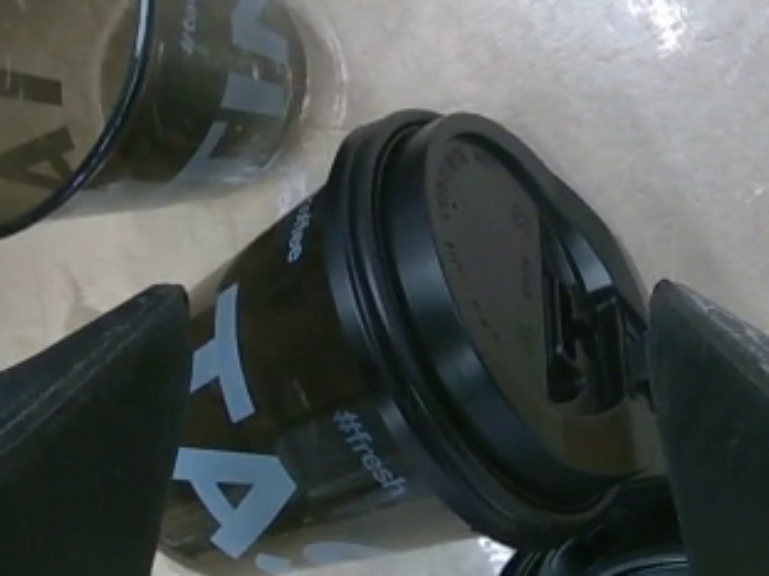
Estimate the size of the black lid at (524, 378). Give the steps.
True size ≈ 8.2 cm
Edge pixels: (414, 115), (586, 526)
Size in the image = √((586 − 414)² + (526 − 115)²) = 446 px
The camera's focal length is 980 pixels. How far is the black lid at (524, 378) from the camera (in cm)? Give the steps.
Depth = focal length × true size ÷ size in the image = 980 × 8.2 ÷ 446 = 18.0 cm
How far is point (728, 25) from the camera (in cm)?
22.8
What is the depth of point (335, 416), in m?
0.169
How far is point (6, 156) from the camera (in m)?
0.233
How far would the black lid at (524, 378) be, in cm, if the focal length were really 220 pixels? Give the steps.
Depth = focal length × true size ÷ size in the image = 220 × 8.2 ÷ 446 = 4.0 cm
